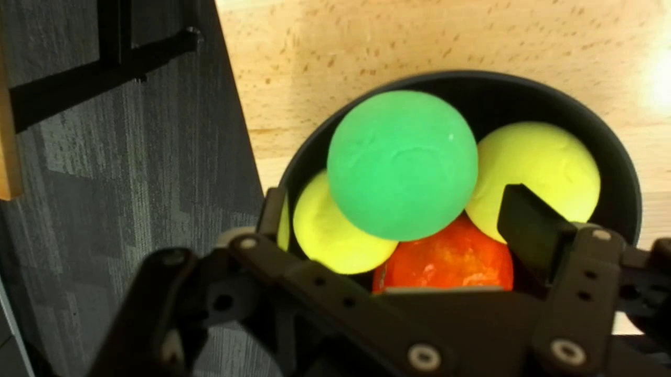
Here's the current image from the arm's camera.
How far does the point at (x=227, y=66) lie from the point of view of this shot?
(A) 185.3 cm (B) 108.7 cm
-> (B)
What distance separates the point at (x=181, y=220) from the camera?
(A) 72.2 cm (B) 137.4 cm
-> (B)
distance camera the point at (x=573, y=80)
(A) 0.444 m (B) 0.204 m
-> (B)
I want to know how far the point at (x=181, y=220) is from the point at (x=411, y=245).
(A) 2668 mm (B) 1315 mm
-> (B)
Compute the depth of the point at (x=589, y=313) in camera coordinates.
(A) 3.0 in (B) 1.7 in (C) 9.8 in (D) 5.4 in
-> (A)
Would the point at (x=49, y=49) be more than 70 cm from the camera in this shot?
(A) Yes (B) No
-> (A)
